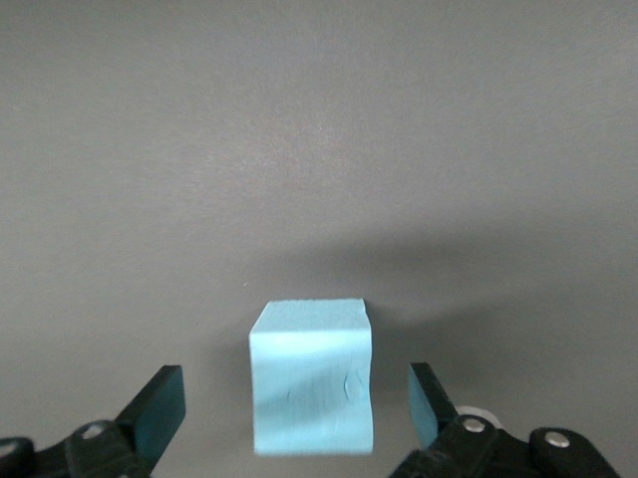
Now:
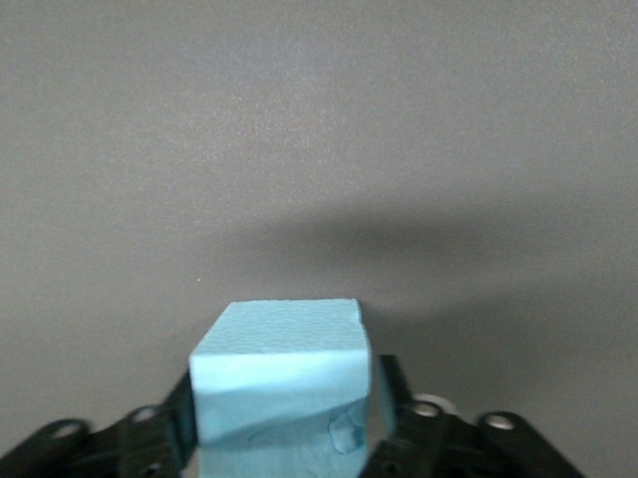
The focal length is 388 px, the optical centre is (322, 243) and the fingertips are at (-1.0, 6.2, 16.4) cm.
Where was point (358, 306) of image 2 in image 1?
[364, 303]
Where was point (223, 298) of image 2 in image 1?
[263, 298]
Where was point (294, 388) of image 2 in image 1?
[320, 356]
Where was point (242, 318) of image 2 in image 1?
[279, 311]
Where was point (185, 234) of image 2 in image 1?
[235, 250]
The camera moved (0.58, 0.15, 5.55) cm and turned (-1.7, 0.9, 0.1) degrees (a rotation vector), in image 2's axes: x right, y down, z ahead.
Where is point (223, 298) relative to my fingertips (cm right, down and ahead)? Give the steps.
Match in image 1: (263, 298)
Lens distortion: small
With the camera's turn undone = (263, 298) rotated by (1.7, -0.9, -0.1) degrees = (257, 287)
Shift in x = 257 - 223 = 34 px
Pixels from centre = 257 - 322 = -65 px
Depth = (focal length · move right - pixels from centre · move ahead) / shift = (388 · 0.58 - (-65) · 5.55) / 34 = (225.04 - (-360.75)) / 34 = 585.79 / 34 = 17.2 cm
Right of the camera = (x - centre x) · depth / focal length = (223 - 322) · 17.2 / 388 = -4.4 cm
Down from the camera = (y - centre y) · depth / focal length = (298 - 243) · 17.2 / 388 = 2.4 cm
From the fingertips = (right, down, depth) - fingertips = (-4.4, 2.4, 17.2) - (-1.0, 6.2, 16.4) = (-3.4, -3.8, 0.8) cm
If I closed now, would that point be between the fingertips? no
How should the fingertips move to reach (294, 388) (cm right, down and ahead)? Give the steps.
Match in image 1: (320, 356)
Lens distortion: small
With the camera's turn undone = (320, 356) rotated by (1.7, -0.9, -0.1) degrees = (314, 344)
Shift in y = 344 - 388 = -44 px
Pixels from centre = 344 - 243 = 101 px
Depth = (focal length · move down - pixels from centre · move ahead) / shift = (388 · 0.15 - 101 · 5.55) / (-44) = (58.2 - 560.55) / (-44) = -502.35 / (-44) = 11.4 cm
Right of the camera = (x - centre x) · depth / focal length = (294 - 322) · 11.4 / 388 = -0.8 cm
Down from the camera = (y - centre y) · depth / focal length = (388 - 243) · 11.4 / 388 = 4.3 cm
From the fingertips = (right, down, depth) - fingertips = (-0.8, 4.3, 11.4) - (-1.0, 6.2, 16.4) = (0.2, -1.9, -5.0) cm
If I closed now, would that point be between the fingertips? no
